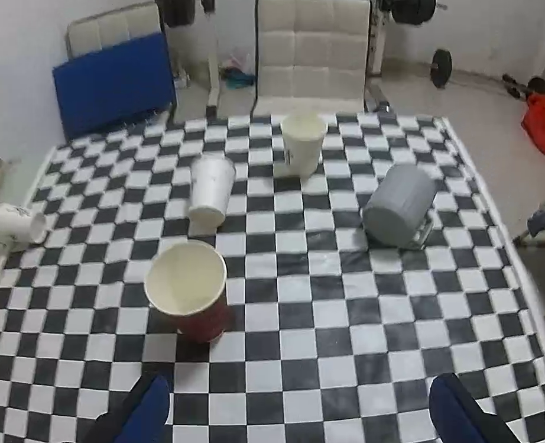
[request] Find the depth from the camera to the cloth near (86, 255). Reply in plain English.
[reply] About 53.1 cm from the camera.
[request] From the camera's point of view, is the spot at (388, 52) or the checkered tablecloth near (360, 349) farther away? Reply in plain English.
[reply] The spot at (388, 52) lies farther out.
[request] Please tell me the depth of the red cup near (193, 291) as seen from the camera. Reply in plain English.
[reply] The camera is 37.6 cm from the red cup near (193, 291).
